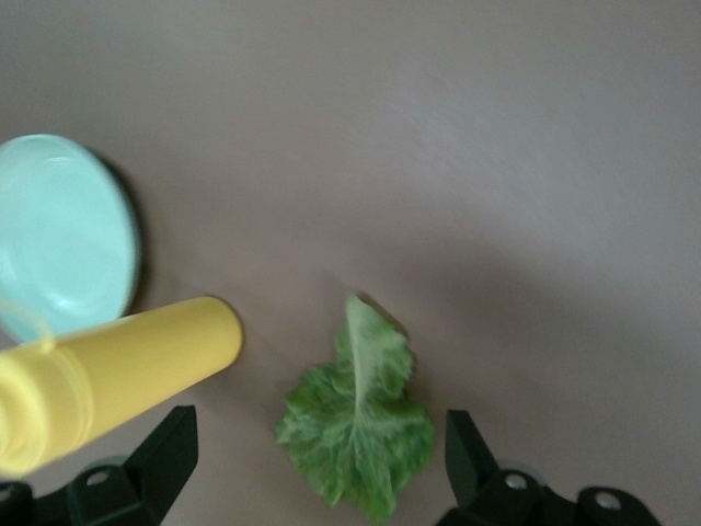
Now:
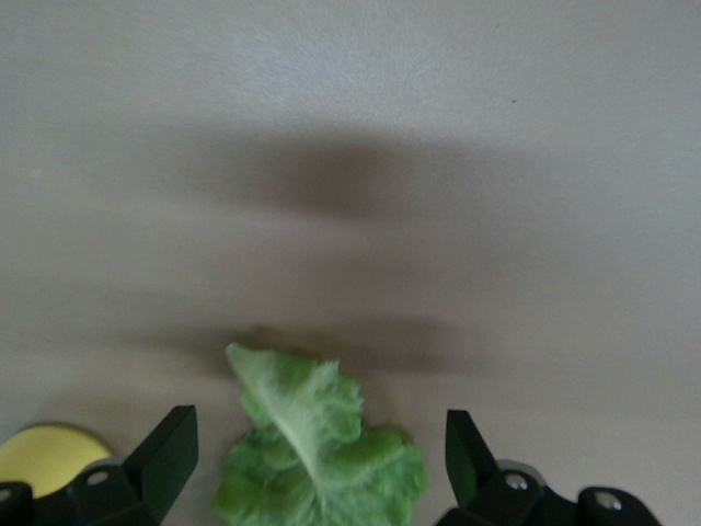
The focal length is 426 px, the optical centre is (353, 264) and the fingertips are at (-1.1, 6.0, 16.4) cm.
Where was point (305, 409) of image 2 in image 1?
[373, 357]
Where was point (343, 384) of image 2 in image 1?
[403, 354]
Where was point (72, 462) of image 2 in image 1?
[219, 328]
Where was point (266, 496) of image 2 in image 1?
[319, 410]
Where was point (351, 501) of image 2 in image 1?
[371, 442]
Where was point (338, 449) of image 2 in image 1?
[380, 400]
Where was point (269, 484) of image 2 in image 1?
[324, 404]
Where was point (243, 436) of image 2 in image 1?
[322, 364]
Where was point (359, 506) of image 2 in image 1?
[375, 450]
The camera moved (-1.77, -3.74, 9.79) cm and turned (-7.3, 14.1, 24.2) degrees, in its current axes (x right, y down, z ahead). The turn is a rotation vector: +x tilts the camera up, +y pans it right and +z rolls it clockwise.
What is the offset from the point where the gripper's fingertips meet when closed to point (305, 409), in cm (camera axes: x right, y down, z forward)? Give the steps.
Same point in image 1: (373, 357)
Lens distortion: small
With the camera's turn undone = (373, 357) rotated by (7.3, -14.1, -24.2) degrees = (296, 309)
Parallax in y = 309 − 409 = -100 px
Pixels from centre = 309 − 264 = 45 px
Depth = (focal length × move down − pixels from centre × move ahead) ÷ parallax = (426 × (-3.74) − 45 × 9.79) ÷ (-100) = (-1593.24 − 440.55) ÷ (-100) = -2033.79 ÷ (-100) = 20.3 cm
Right of the camera = (x − centre x) × depth ÷ focal length = (305 − 353) × 20.3 ÷ 426 = -2.3 cm
Down from the camera = (y − centre y) × depth ÷ focal length = (409 − 264) × 20.3 ÷ 426 = 6.9 cm
From the fingertips = (right, down, depth) − fingertips = (-2.3, 6.9, 20.3) − (-1.1, 6.0, 16.4) = (-1.2, 0.9, 3.9) cm
Would the fingertips close on that exact spot? no
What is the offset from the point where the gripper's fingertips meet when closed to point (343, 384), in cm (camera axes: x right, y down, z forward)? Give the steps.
Same point in image 1: (403, 354)
Lens distortion: small
With the camera's turn undone = (403, 354) rotated by (7.3, -14.1, -24.2) degrees = (321, 293)
Parallax in y = 293 − 384 = -91 px
Pixels from centre = 293 − 264 = 29 px
Depth = (focal length × move down − pixels from centre × move ahead) ÷ parallax = (426 × (-3.74) − 29 × 9.79) ÷ (-91) = (-1593.24 − 283.91) ÷ (-91) = -1877.15 ÷ (-91) = 20.6 cm
Right of the camera = (x − centre x) × depth ÷ focal length = (343 − 353) × 20.6 ÷ 426 = -0.5 cm
Down from the camera = (y − centre y) × depth ÷ focal length = (384 − 264) × 20.6 ÷ 426 = 5.8 cm
From the fingertips = (right, down, depth) − fingertips = (-0.5, 5.8, 20.6) − (-1.1, 6.0, 16.4) = (0.6, -0.2, 4.2) cm
Would the fingertips close on that exact spot? no
